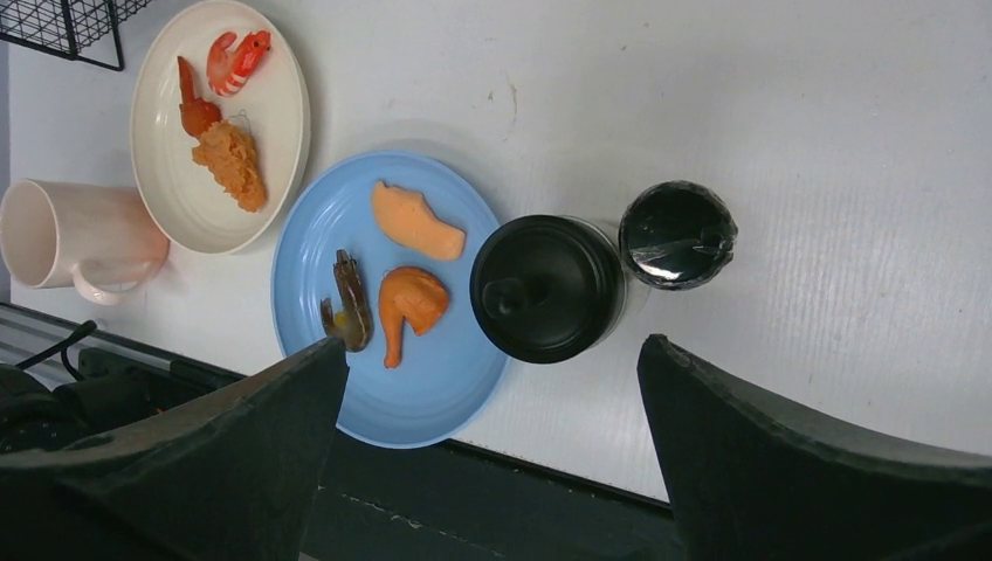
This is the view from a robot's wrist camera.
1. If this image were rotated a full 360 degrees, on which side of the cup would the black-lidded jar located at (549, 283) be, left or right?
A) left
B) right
B
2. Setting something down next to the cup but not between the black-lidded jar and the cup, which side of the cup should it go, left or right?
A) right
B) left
B
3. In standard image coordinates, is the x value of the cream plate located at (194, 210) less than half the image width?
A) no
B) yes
B
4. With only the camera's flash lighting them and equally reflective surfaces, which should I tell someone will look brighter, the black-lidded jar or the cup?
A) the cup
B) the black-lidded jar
B
